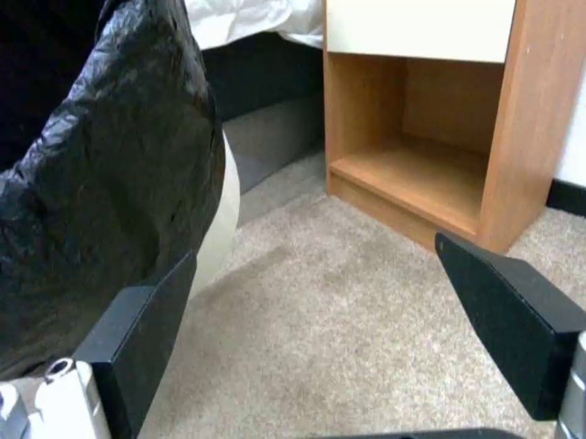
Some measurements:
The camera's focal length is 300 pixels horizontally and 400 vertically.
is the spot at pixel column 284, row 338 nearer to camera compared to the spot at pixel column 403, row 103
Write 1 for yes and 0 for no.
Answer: 1
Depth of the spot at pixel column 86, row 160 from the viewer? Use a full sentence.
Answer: The distance between the lens and the spot at pixel column 86, row 160 is 145 mm.
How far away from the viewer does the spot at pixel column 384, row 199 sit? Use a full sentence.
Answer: The depth of the spot at pixel column 384, row 199 is 665 mm.
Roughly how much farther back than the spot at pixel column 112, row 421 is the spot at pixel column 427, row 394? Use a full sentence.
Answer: The spot at pixel column 427, row 394 sits deeper in the scene than the spot at pixel column 112, row 421, by 304 mm.
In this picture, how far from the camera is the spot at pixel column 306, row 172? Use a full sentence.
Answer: The picture puts the spot at pixel column 306, row 172 at a depth of 921 mm.
